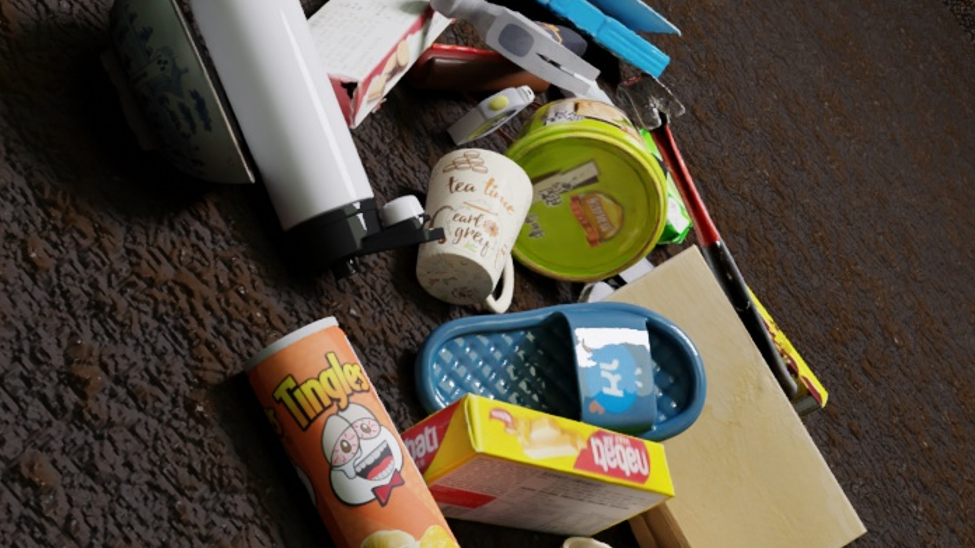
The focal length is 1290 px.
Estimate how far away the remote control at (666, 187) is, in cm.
121.1
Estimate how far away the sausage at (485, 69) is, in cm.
111.6
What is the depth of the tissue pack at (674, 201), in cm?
128.3
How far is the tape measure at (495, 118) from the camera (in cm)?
108.6
